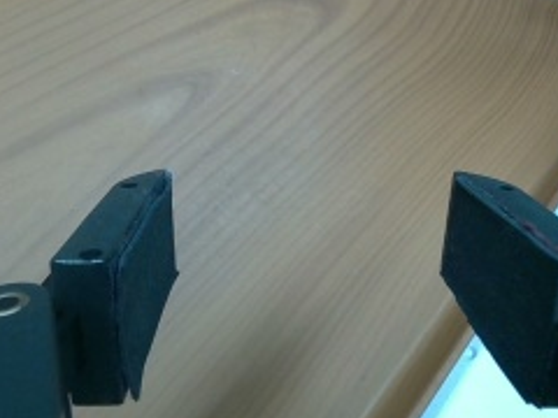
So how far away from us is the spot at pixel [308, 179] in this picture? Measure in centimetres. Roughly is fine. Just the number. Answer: 17
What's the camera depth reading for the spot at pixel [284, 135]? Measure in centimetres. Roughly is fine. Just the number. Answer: 18
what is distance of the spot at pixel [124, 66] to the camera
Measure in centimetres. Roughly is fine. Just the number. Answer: 18
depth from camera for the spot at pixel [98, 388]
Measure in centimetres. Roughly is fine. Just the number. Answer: 7
